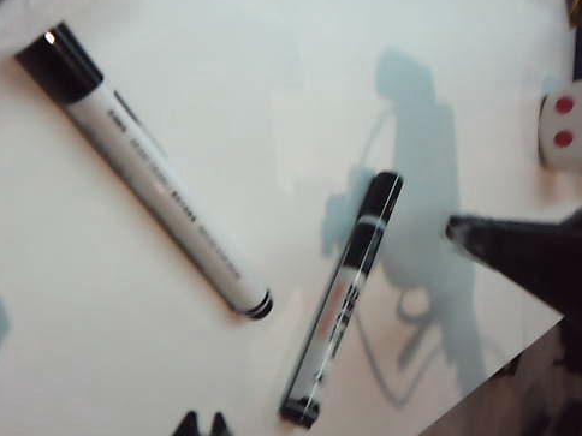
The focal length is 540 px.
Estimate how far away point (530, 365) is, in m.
2.168
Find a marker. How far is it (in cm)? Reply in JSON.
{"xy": [300, 407], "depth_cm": 24.4}
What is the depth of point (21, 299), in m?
0.160
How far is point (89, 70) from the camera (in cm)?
16.3
